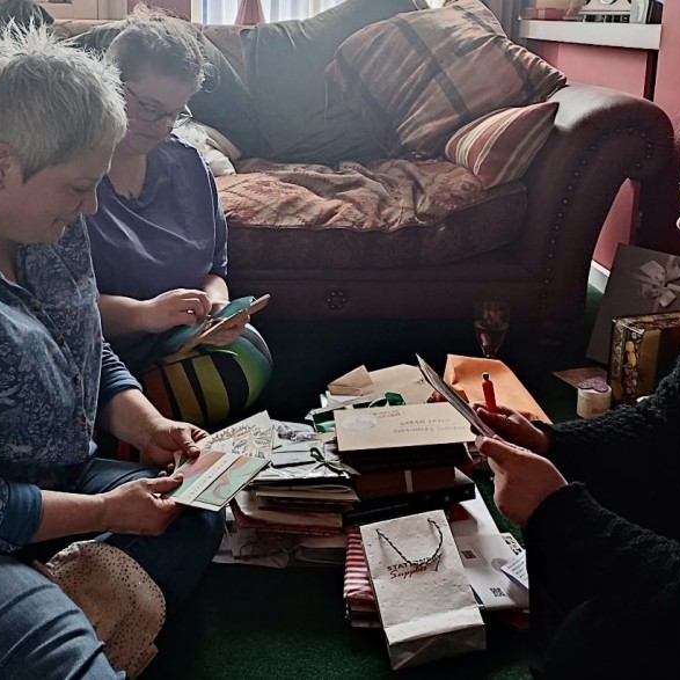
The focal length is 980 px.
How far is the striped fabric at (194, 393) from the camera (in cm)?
209.4
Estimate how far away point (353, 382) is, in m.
2.273
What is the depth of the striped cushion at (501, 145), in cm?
280.5
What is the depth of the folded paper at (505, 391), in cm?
250.6
